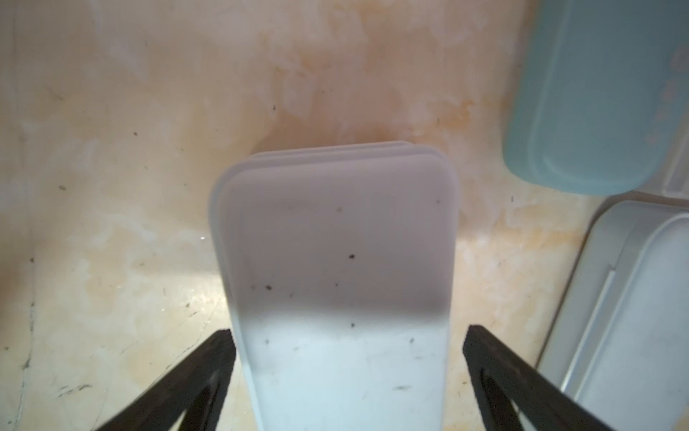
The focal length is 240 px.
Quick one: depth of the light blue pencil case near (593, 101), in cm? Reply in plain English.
It's 10.1 cm away.
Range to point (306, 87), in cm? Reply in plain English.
10.0 cm.
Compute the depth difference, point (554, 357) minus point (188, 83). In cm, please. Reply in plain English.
By about 5.5 cm.
